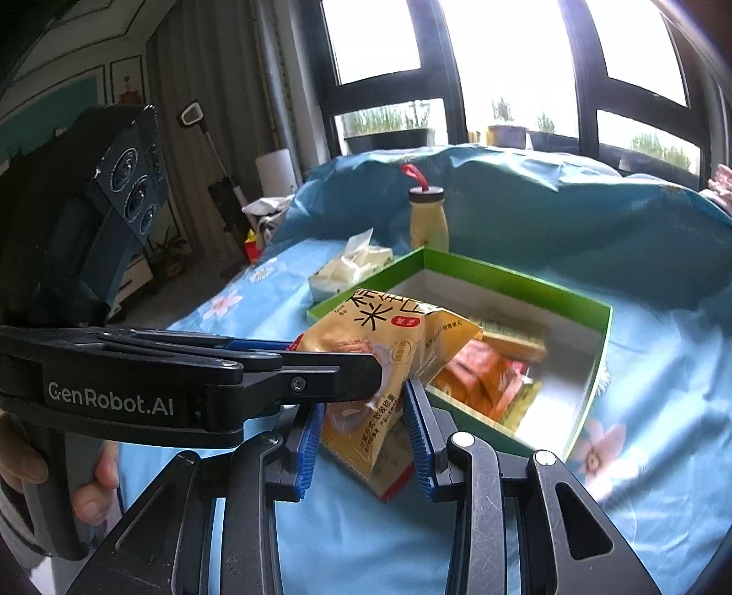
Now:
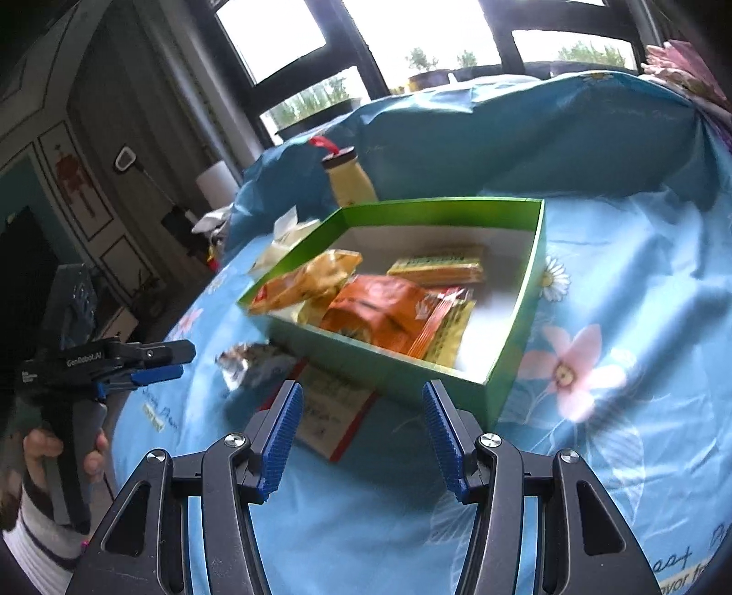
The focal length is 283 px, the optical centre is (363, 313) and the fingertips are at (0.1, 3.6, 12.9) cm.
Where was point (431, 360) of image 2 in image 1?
[500, 423]
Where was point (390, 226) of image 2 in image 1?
[463, 281]
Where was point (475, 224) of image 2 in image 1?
[545, 307]
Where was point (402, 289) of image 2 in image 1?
[492, 360]
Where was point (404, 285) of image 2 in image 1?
[493, 356]
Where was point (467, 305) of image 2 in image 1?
[535, 385]
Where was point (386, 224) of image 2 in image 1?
[461, 278]
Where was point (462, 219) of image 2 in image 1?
[534, 297]
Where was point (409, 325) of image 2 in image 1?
[493, 394]
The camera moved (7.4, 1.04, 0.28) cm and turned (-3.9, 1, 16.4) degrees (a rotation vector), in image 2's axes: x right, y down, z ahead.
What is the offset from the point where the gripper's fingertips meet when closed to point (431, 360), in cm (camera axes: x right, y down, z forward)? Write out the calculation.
Match in image 1: (500, 423)
Lens distortion: too large to triangulate
Depth by eye ≈ 19.6 cm
Right of the camera ≈ 4.8 cm
Down from the camera ≈ 3.4 cm
From the fingertips = (right, down, depth) - fingertips = (4.8, 3.4, 19.6) - (0.1, 3.6, 12.9) = (4.7, -0.2, 6.7) cm
Between the fingers? no
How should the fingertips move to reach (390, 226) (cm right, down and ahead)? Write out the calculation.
Match in image 1: (463, 281)
Lens distortion: too large to triangulate
Depth by eye ≈ 34.7 cm
Right of the camera ≈ 3.3 cm
Down from the camera ≈ -11.0 cm
From the fingertips = (right, down, depth) - fingertips = (3.3, -11.0, 34.7) - (0.1, 3.6, 12.9) = (3.2, -14.6, 21.8) cm
Between the fingers? no
